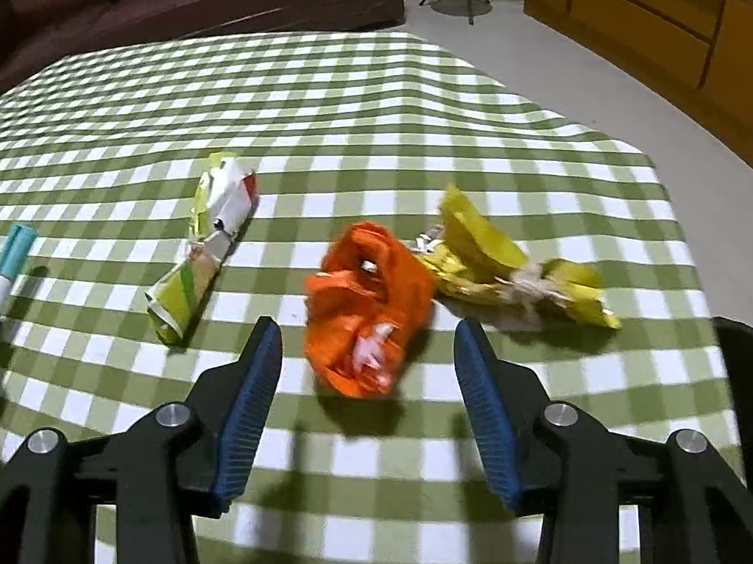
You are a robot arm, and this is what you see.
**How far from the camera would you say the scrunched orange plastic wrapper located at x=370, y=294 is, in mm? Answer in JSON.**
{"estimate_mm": 126}

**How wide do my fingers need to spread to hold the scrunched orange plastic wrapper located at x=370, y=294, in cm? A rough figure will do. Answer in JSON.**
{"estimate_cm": 3}

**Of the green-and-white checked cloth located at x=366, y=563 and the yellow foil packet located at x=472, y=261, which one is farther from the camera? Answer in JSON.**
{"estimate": "yellow foil packet"}

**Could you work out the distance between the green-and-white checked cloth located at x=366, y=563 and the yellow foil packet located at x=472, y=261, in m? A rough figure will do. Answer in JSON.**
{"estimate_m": 0.10}

